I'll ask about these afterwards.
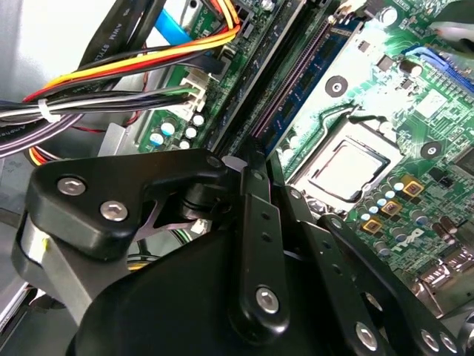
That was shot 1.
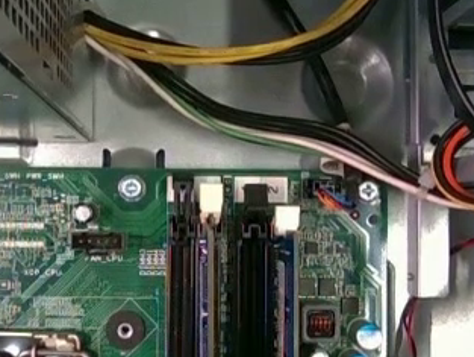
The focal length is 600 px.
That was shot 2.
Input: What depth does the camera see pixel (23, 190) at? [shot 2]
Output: 7.0 inches
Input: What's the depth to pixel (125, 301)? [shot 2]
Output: 7.1 inches
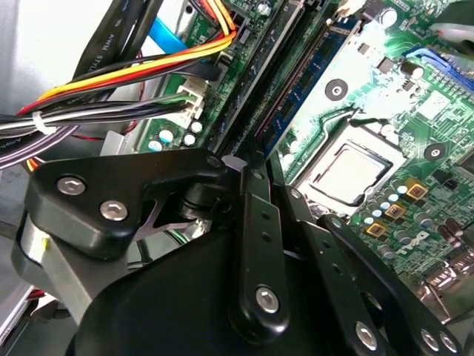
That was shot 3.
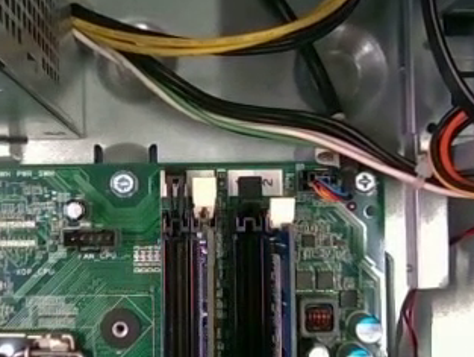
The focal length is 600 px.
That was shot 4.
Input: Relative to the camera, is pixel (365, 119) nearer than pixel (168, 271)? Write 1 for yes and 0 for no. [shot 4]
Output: 0
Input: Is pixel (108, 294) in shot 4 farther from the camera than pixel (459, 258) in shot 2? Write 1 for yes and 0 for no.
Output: 0
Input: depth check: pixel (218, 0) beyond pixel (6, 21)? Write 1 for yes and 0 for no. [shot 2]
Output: 1
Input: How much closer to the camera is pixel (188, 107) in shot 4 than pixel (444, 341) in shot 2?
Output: 1.1 inches
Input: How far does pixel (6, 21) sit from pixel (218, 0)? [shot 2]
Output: 4.6 inches
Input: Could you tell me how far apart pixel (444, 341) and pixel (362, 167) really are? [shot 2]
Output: 2.7 inches
